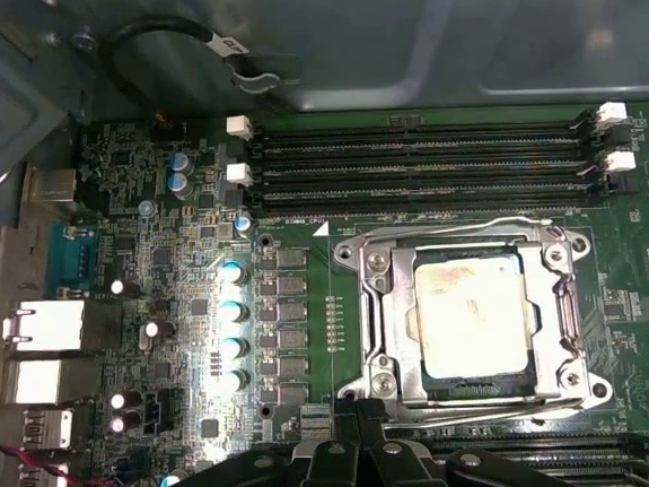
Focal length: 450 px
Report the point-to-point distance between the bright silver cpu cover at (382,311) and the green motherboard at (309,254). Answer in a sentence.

My estimate is 1.5 in.

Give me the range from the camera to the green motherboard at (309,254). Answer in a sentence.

Its depth is about 7.2 in.

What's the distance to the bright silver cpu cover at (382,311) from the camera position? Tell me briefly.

Roughly 6.8 in from the viewpoint.

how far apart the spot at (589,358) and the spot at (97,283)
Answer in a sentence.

It comes to 7.8 in.

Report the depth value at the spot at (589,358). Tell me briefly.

Roughly 6.7 in.

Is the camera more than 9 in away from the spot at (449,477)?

No.

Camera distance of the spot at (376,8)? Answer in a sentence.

The spot at (376,8) sits about 5.6 in away.

